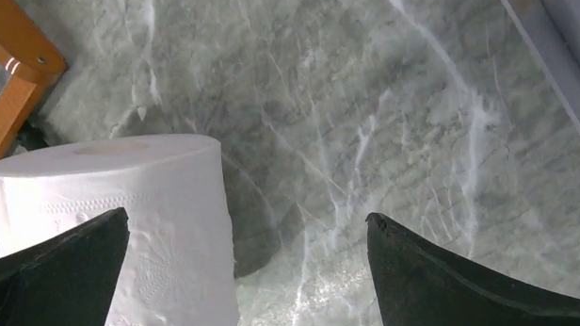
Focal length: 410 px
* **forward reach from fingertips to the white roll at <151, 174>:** 1.9cm.
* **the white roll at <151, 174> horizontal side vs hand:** Left.
